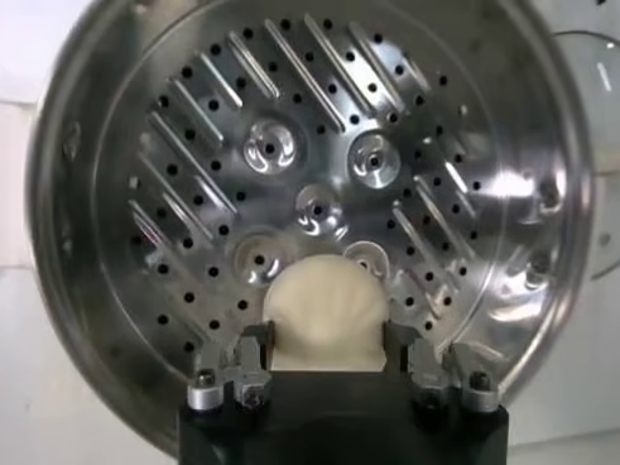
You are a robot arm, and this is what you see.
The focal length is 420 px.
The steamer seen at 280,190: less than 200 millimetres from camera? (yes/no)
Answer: no
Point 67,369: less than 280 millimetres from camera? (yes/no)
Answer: no
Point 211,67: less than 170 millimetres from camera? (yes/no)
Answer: no
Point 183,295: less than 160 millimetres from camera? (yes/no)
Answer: no
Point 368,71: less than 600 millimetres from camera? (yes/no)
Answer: yes
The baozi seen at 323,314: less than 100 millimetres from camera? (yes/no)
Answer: no
